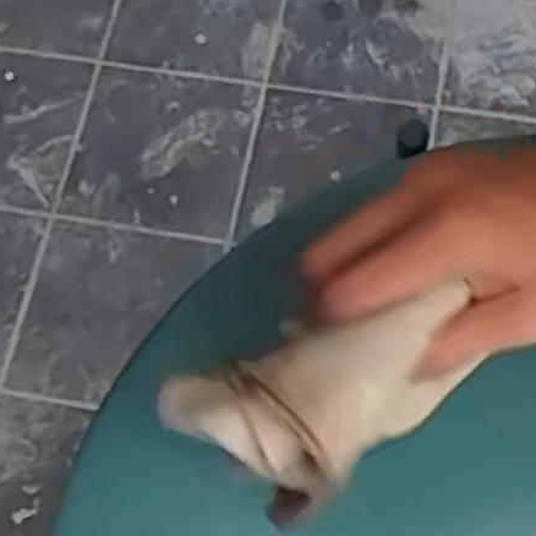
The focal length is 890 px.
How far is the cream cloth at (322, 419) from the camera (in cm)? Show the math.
Edges: (159, 419), (470, 296)
Physical size: about 10.7 cm
Size in the image = sqrt((470 - 159)^2 + (419 - 296)^2) = 334 px
Depth = focal length * physical size / size in the image = 890 * 10.7 / 334 = 28.5 cm
